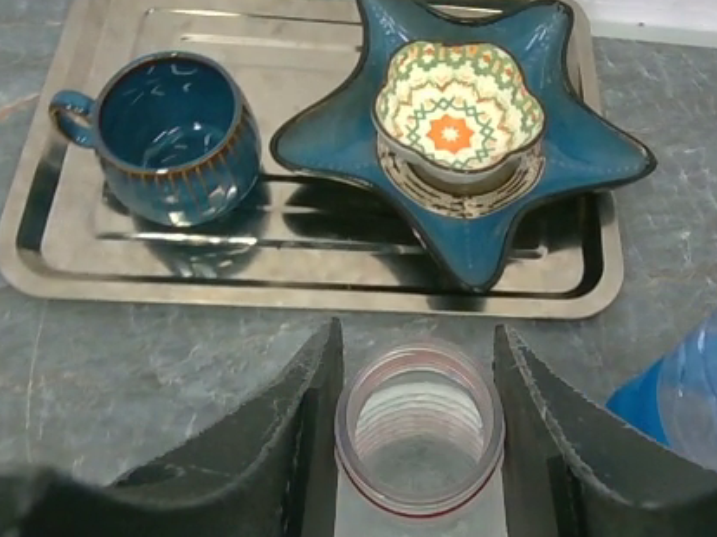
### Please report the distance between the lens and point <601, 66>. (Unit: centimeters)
45.8 centimeters

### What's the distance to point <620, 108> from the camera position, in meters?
0.443 meters

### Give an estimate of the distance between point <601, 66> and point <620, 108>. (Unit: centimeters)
3.7 centimeters

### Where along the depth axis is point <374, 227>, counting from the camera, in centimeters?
39.7 centimeters

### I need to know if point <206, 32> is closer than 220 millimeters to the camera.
No

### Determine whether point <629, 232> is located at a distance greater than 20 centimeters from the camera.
Yes

